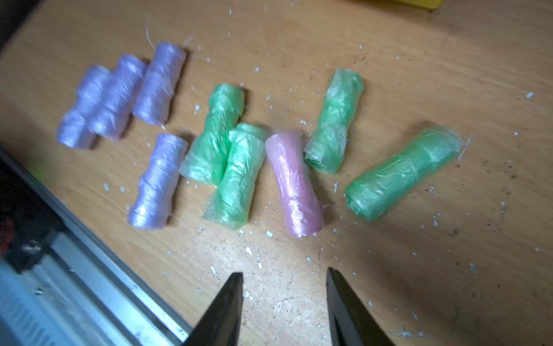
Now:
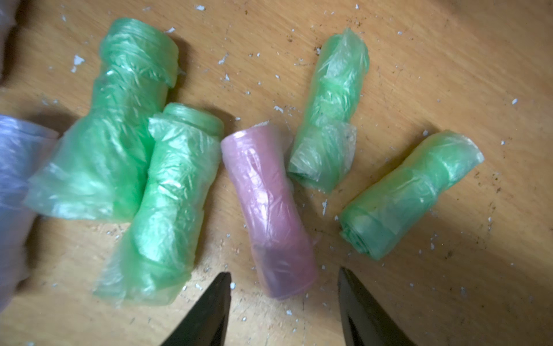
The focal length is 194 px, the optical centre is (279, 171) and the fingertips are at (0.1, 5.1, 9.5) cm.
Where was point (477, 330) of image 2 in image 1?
[492, 307]
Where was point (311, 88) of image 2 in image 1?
[322, 106]
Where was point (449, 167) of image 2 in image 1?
[429, 151]
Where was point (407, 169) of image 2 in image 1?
[395, 155]
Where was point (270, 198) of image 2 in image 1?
[291, 172]
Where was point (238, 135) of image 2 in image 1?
[273, 136]
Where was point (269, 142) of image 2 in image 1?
[291, 140]
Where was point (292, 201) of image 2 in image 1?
[307, 176]
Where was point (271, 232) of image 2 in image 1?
[291, 193]
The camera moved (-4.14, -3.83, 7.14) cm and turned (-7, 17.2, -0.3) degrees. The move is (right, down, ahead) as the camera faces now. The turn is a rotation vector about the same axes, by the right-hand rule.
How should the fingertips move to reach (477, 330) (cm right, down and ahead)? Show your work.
Same point in image 1: (492, 307)
Lens distortion: small
With the camera's turn undone = (492, 307) rotated by (7, -17.2, 0.3) degrees = (385, 251)
Parallax in x = 385 - 477 = -92 px
Pixels from centre = 385 - 279 = 106 px
Depth = (focal length · move right - pixels from centre · move ahead) / parallax = (194 · (-4.14) - 106 · 7.14) / (-92) = (-803.16 - 756.84) / (-92) = -1560 / (-92) = 17.0 cm
Right of the camera ≈ 17.3 cm
Down from the camera ≈ 13.0 cm
From the fingertips = (right, down, depth) - fingertips = (17.3, 13.0, 17.0) - (0.1, 5.1, 9.5) = (17.2, 7.9, 7.5) cm
Would the fingertips close on that exact spot? no
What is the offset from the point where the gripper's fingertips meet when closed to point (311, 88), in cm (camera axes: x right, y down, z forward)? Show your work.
Same point in image 1: (322, 106)
Lens distortion: small
With the camera's turn undone = (322, 106) rotated by (7, -17.2, 0.3) degrees = (264, 80)
Parallax in x = 264 - 311 = -47 px
Pixels from centre = 264 - 279 = -15 px
Depth = (focal length · move right - pixels from centre · move ahead) / parallax = (194 · (-4.14) - (-15) · 7.14) / (-47) = (-803.16 - (-107.1)) / (-47) = -696.06 / (-47) = 14.8 cm
Right of the camera ≈ 2.4 cm
Down from the camera ≈ -5.9 cm
From the fingertips = (right, down, depth) - fingertips = (2.4, -5.9, 14.8) - (0.1, 5.1, 9.5) = (2.3, -11.0, 5.3) cm
Would the fingertips close on that exact spot? no
